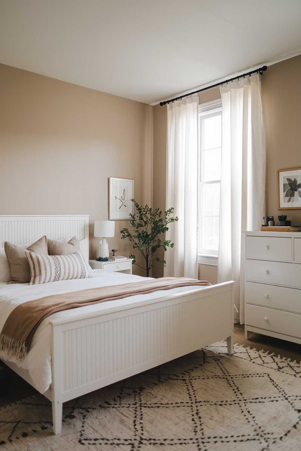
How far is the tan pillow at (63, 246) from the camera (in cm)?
365.2
